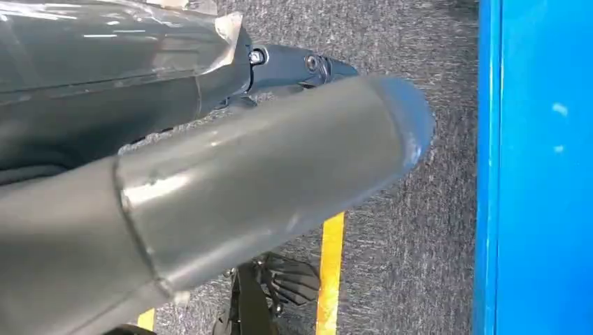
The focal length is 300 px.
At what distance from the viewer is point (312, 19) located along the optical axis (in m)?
0.460

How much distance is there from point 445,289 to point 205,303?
0.380 m

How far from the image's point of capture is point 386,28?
0.445 metres

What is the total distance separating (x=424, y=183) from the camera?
0.443 m

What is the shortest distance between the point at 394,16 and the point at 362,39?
0.056 metres

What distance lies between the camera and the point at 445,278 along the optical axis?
441 millimetres

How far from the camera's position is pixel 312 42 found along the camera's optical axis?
1.510ft

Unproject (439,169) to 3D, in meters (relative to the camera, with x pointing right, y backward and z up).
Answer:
(0.203, -0.440, 0.000)

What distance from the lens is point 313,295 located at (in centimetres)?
46.5

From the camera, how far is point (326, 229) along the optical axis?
0.465 m

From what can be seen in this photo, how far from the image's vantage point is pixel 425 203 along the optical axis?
17.46 inches

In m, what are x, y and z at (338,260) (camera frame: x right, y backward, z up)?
(0.057, -0.464, -0.142)

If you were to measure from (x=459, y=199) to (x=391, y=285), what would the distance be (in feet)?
0.536

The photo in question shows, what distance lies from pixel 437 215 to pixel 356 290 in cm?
16.8
